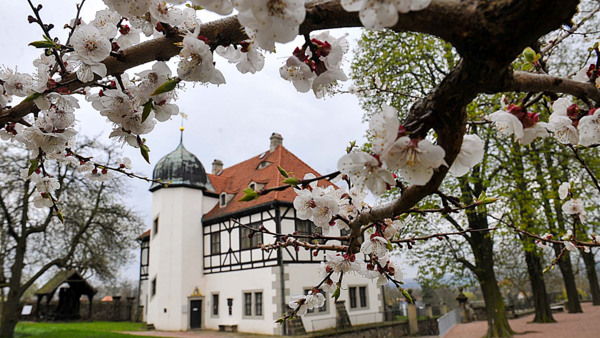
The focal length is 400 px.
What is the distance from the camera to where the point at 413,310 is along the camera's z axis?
49.9ft

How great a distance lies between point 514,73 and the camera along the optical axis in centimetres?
101

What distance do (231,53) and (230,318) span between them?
14.9 metres

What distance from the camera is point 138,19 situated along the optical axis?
1326mm

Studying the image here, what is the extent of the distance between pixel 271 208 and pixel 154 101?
42.6 ft

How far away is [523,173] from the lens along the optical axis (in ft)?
36.6

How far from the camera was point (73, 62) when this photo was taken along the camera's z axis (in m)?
1.59

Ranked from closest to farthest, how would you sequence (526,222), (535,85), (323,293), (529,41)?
(529,41), (535,85), (323,293), (526,222)

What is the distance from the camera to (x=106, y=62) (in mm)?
1458

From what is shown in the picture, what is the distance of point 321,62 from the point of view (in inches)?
46.3

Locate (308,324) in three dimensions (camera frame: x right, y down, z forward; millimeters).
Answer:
(284, 5206, 13429)

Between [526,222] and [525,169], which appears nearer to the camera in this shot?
[526,222]

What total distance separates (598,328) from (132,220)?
51.5 ft

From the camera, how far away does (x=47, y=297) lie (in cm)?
2115

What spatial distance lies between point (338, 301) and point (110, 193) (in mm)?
9236

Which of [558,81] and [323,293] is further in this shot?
[323,293]

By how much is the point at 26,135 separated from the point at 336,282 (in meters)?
1.57

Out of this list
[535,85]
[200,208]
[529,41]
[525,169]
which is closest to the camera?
[529,41]

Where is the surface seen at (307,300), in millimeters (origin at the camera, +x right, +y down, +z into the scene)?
(38, 694, 2109)

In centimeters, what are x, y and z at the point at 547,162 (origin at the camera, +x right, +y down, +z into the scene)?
(723, -19, 1170)

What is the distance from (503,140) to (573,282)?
1023cm

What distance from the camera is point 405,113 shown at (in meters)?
10.1

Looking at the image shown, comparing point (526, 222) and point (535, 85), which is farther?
point (526, 222)
